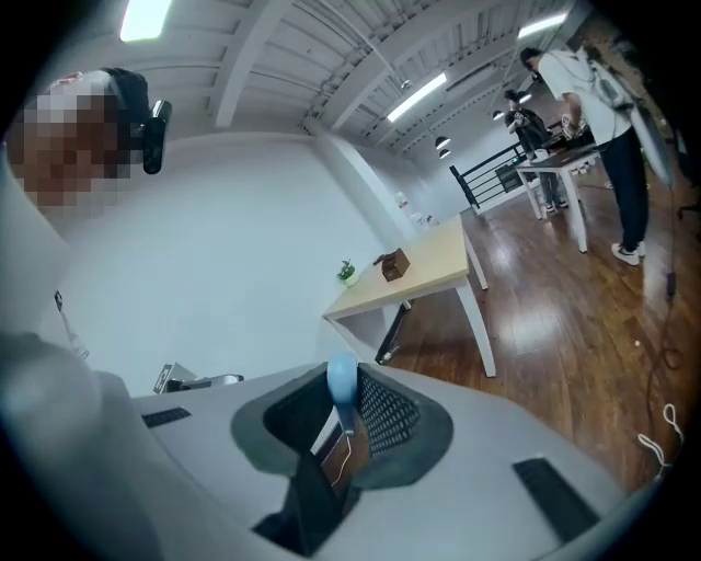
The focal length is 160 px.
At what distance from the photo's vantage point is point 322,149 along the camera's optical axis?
178.5 cm

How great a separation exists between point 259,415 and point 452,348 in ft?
4.50

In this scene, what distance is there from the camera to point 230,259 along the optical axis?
0.88m

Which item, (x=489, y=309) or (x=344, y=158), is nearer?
(x=489, y=309)

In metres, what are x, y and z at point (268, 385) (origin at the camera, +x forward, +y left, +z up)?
(0.069, 0.041, -0.052)

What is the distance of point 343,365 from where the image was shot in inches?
3.73

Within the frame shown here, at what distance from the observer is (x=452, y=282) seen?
0.59m

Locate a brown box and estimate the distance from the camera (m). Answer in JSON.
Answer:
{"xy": [394, 264], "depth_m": 0.873}

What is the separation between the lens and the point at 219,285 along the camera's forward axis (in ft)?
2.64

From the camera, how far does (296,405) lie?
6.7 cm

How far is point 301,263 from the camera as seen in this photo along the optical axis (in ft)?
3.96

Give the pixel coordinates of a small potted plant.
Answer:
(345, 271)

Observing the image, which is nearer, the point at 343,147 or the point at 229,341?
the point at 229,341

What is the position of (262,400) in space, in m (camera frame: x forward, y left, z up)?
(0.057, 0.038, -0.051)

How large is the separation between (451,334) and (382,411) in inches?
55.70

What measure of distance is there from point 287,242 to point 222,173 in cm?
76.4

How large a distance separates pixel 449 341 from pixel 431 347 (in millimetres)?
159

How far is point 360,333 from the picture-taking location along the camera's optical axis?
1395mm

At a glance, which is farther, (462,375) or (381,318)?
(381,318)

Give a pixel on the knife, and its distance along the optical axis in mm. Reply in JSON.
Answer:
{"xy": [341, 376], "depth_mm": 92}
